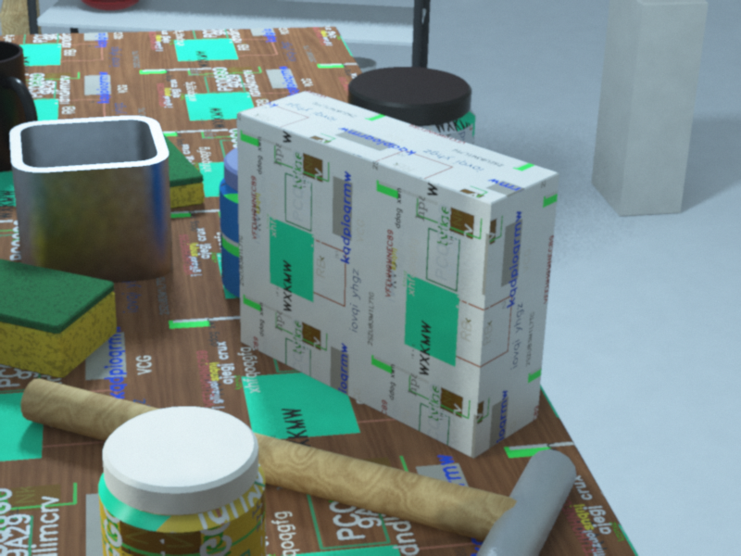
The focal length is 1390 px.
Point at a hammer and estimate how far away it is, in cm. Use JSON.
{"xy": [356, 478], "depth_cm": 73.5}
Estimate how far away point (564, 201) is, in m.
3.243
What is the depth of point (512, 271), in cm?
76.1
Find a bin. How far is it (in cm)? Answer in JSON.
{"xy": [94, 200], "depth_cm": 95.2}
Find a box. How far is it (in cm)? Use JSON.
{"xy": [395, 265], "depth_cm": 78.7}
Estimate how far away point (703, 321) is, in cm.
272.2
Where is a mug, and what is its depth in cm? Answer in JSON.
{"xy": [13, 98], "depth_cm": 114.6}
